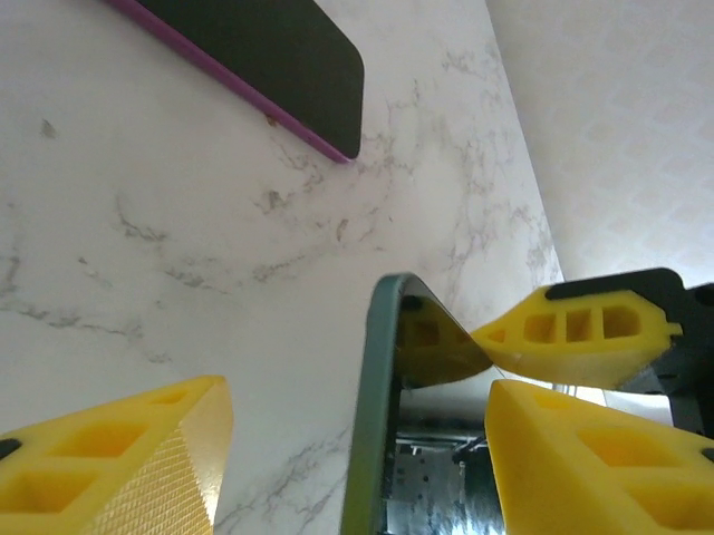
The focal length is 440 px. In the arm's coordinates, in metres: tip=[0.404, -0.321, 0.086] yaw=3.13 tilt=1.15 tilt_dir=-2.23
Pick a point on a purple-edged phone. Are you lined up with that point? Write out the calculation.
Purple-edged phone: at (267, 56)
Going straight down, the gripper lands at: (359, 401)
Gap right in the image ~ 0.012 m, after correcting for the viewing angle (in raw pixels, the point is left of the landing spot)
Gap up in the image ~ 0.136 m
Image right, in the arm's axes = (cos(yaw), sin(yaw)) = (cos(3.13), sin(3.13)) = (-1.000, 0.012)
Image up, in the arm's axes = (-sin(yaw), cos(yaw)) = (-0.012, -1.000)
Move = gap right * image right + gap up * image up = 0.012 * (-1.000, 0.012) + 0.136 * (-0.012, -1.000) = (-0.014, -0.136) m
Goal = tip + move = (0.404, -0.321) + (-0.014, -0.136) = (0.390, -0.457) m
Distance to move = sqrt((-0.014)**2 + (-0.136)**2) = 0.137 m
Lined up (within 0.02 m)? 0.137 >= 0.02, so no
